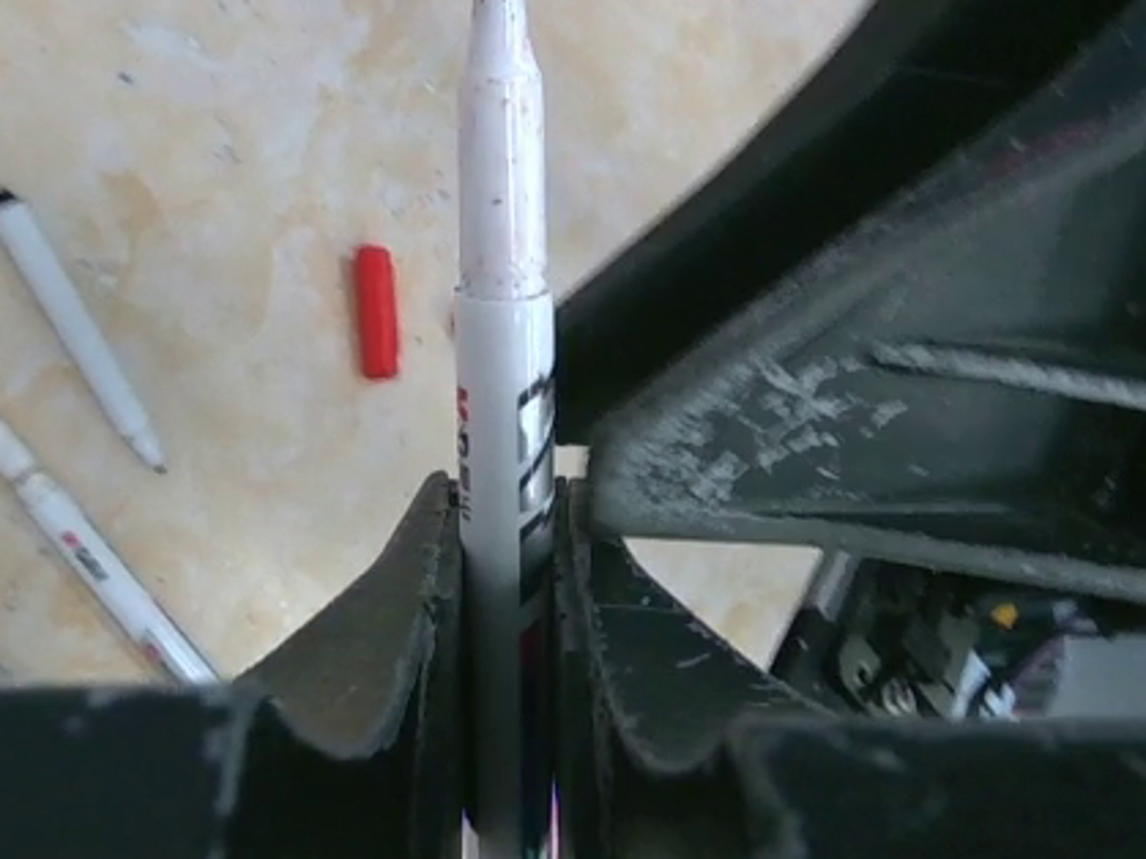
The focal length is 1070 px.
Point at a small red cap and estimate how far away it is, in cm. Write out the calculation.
Location: (376, 283)
Endpoints: (372, 246), (382, 377)
Size in pixels = sqrt((382 - 372)^2 + (377 - 246)^2) = 131 px
True size: about 4.1 cm
Distance from the camera = focal length * true size / size in pixels = 1070 * 4.1 / 131 = 33.5 cm
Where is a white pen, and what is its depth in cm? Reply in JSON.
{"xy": [12, 217], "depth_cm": 27.6}
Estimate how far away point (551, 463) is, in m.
0.110
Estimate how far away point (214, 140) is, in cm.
32.3
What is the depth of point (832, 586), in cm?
43.7
